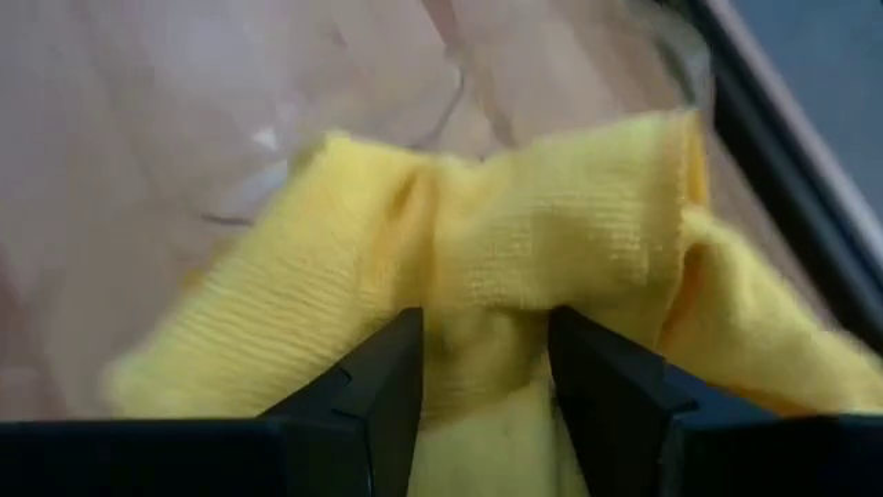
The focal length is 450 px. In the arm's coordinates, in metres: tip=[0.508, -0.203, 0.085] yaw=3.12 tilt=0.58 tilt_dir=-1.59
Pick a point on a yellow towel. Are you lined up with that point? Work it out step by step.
Yellow towel: pixel (482, 325)
Where the gripper would land: (494, 326)
Gap right in the image ~ -0.003 m
Gap up in the image ~ 0.001 m
Image right, in the arm's axes = (cos(yaw), sin(yaw)) = (cos(3.12), sin(3.12)) = (-1.000, 0.022)
Image up, in the arm's axes = (-sin(yaw), cos(yaw)) = (-0.022, -1.000)
Move = gap right * image right + gap up * image up = -0.003 * (-1.000, 0.022) + 0.001 * (-0.022, -1.000) = (0.003, -0.001) m
Target = tip + move = (0.508, -0.203) + (0.003, -0.001) = (0.511, -0.204) m
Length of the move = sqrt(0.003**2 + (-0.001)**2) = 0.003 m
Lined up (within 0.02 m)? 0.003 < 0.02, so yes
